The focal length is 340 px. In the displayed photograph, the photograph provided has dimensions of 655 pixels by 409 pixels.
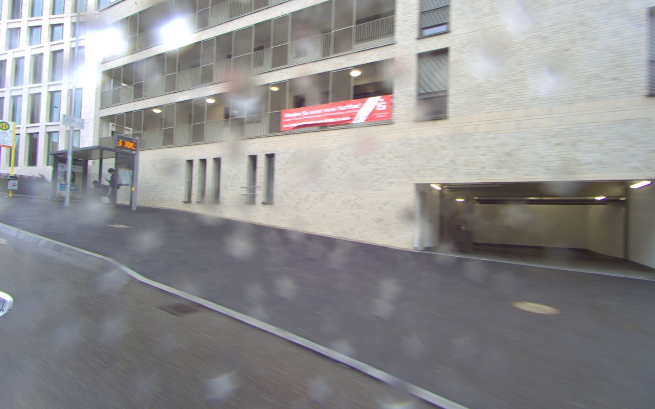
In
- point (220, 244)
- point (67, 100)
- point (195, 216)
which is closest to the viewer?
point (220, 244)

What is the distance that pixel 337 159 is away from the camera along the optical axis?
43.9ft

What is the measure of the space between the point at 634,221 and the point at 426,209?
7.36 metres

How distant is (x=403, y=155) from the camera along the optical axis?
39.7 feet

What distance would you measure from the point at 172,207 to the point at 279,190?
23.2 ft

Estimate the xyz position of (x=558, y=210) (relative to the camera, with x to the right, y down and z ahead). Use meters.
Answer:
(14.00, -0.18, 20.52)

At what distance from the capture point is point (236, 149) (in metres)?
16.0

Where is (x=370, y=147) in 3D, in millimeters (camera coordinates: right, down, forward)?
(1579, -2412, 12760)

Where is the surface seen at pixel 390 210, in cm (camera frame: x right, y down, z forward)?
(224, -12, 1226)

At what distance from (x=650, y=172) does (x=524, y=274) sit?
4303mm

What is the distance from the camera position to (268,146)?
15051 mm

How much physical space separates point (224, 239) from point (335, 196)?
15.6 feet

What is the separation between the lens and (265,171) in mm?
15191

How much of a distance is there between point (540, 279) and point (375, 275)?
13.7 ft

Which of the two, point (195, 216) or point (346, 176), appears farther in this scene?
point (195, 216)

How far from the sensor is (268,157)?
50.2 ft

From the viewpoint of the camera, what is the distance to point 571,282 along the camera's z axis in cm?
819

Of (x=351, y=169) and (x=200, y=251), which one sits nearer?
(x=200, y=251)

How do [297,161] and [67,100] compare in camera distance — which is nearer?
[297,161]

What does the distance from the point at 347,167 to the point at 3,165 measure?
39.3 metres

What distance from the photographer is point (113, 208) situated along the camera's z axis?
15779 millimetres

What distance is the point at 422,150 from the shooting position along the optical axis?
38.7 ft

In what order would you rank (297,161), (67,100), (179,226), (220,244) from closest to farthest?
(220,244), (179,226), (297,161), (67,100)
